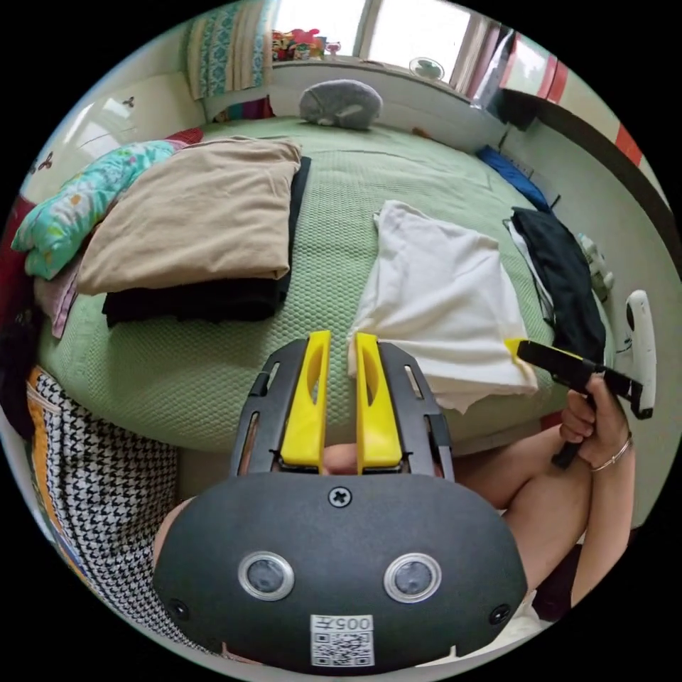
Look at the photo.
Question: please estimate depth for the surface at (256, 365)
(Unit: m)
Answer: Approximately 0.218m.

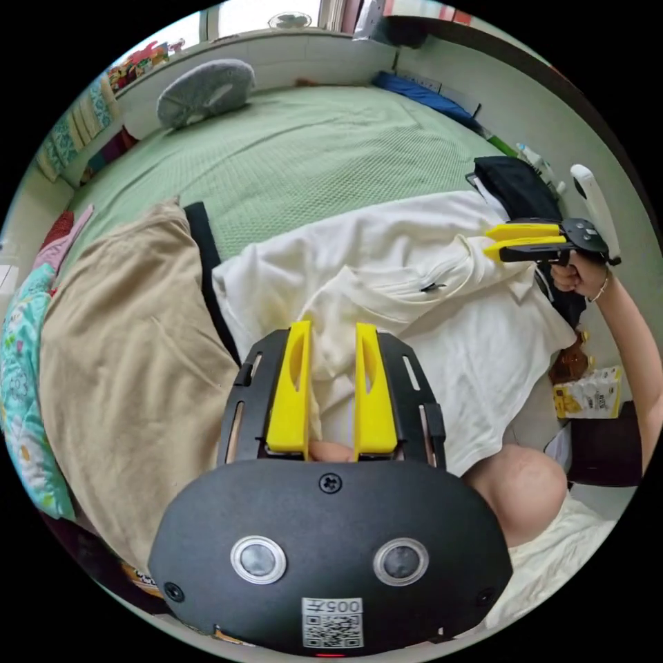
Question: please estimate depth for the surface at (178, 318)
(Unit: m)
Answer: Approximately 0.126m.

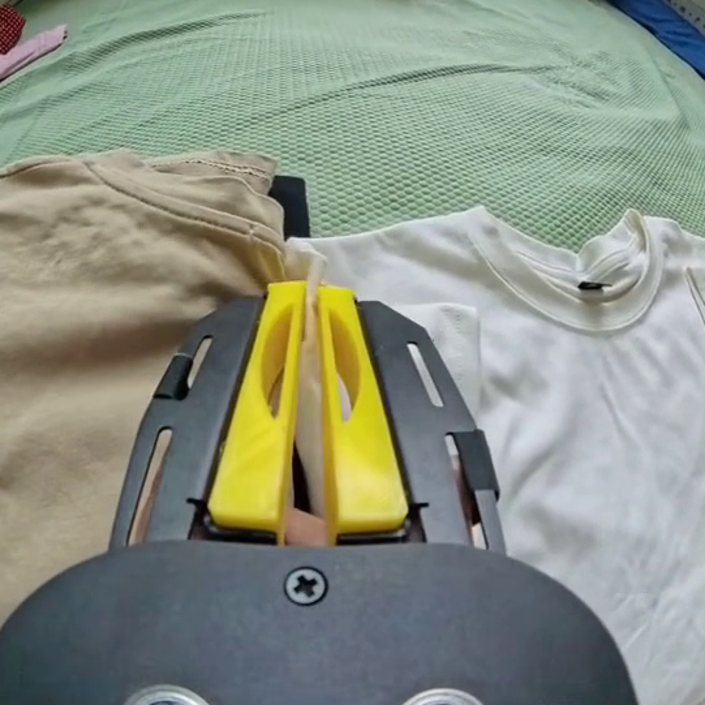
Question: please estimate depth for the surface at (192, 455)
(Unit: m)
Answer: Approximately 0.071m.

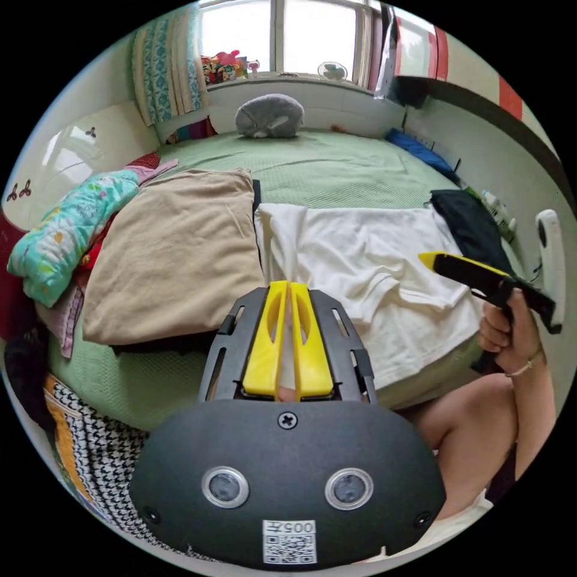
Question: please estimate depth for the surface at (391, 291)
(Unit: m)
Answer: Approximately 0.268m.

